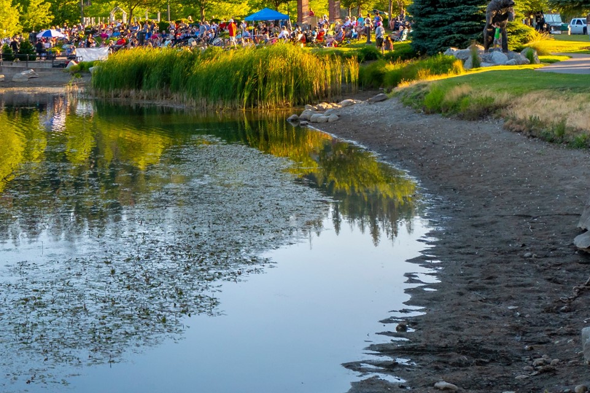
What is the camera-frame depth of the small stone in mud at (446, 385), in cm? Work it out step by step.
Opposite edges: (433, 386), (458, 387)
Real span parallel to the image plane ~ 20.0 cm
Span in the image = sqrt((458 - 433)**2 + (387 - 386)**2) = 25 px
Focal length ~ 860 px
Distance from the camera = focal length * real span / span in the image = 860 * 20.0 / 25 = 688.0 cm
